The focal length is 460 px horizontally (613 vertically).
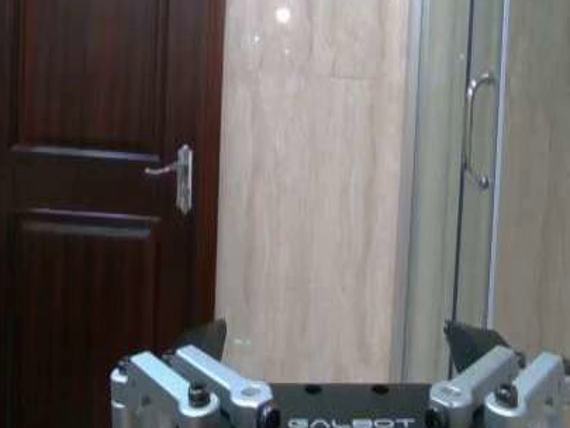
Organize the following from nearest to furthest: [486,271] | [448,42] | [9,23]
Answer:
[486,271], [448,42], [9,23]

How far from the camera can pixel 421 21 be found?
1.209 metres

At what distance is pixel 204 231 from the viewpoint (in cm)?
126.7

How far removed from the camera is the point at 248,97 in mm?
1253

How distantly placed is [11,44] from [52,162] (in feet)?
0.901

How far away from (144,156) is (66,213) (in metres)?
0.258

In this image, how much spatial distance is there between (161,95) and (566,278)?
123.8 centimetres

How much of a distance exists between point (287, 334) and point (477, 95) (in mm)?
711

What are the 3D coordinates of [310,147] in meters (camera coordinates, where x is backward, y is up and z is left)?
(-1.259, 0.140, -0.074)

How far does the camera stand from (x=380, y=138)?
125.4 cm

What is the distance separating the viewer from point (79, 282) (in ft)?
4.613

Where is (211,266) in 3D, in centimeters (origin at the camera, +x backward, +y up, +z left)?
(-127.6, -10.5, 19.4)

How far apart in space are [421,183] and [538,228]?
36.2 centimetres

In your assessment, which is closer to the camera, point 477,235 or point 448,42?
point 477,235

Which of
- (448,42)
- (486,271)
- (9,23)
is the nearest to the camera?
(486,271)

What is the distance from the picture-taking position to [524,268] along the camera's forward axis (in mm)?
1279

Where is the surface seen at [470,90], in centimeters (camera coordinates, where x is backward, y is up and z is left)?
(-83.7, 17.5, -35.2)

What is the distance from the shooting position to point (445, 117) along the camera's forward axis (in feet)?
4.061

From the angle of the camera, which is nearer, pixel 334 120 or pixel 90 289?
pixel 334 120

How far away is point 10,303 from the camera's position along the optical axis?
1.410m

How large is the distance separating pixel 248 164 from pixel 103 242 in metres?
0.481

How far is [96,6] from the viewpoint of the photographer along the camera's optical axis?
1.337m

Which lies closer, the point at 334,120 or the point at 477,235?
the point at 477,235
